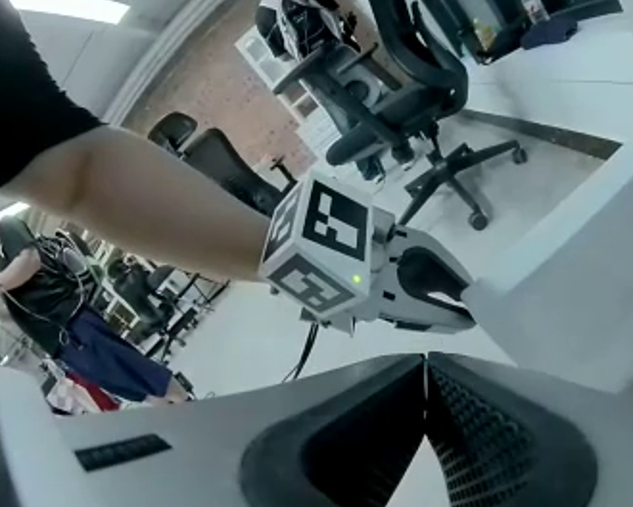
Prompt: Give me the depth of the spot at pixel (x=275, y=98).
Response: 3.12 meters

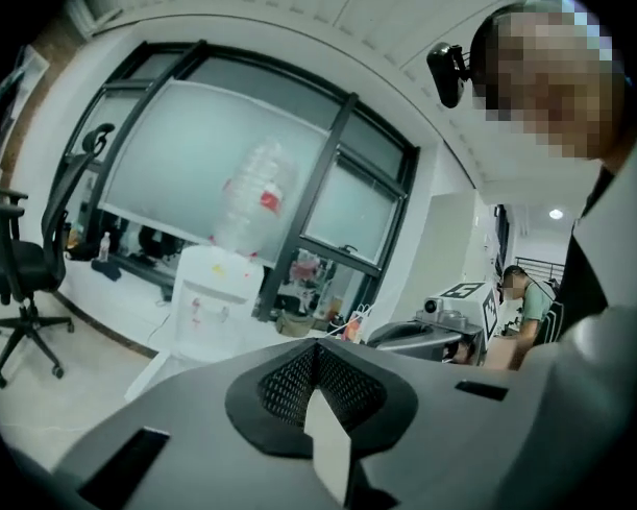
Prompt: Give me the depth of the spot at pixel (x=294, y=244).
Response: 1.13 meters

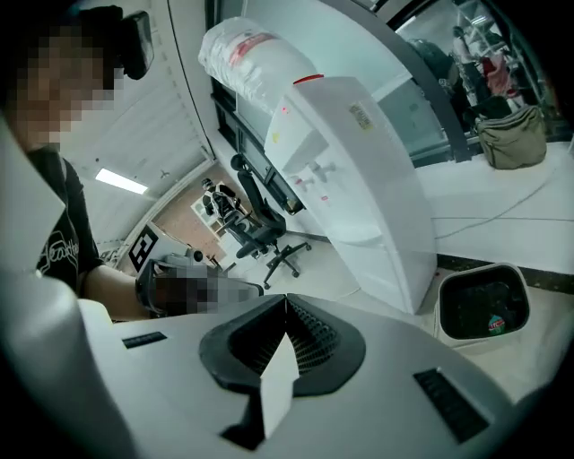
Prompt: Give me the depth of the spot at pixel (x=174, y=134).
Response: 1.80 meters

